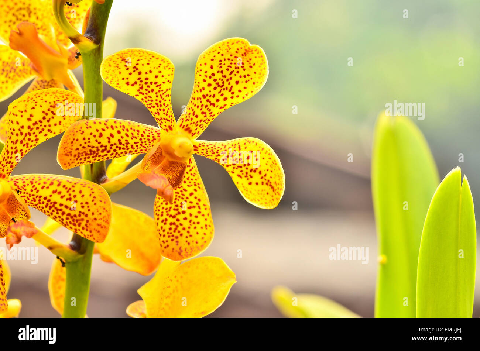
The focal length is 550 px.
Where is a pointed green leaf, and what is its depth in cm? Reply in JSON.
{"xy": [400, 210], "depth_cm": 18.3}
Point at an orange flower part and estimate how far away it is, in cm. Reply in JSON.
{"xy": [180, 137], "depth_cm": 12.8}
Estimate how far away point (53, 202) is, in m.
0.121
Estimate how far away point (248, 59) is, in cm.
12.7
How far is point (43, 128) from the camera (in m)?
0.118
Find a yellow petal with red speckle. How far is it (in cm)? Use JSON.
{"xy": [103, 140], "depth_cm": 12.0}
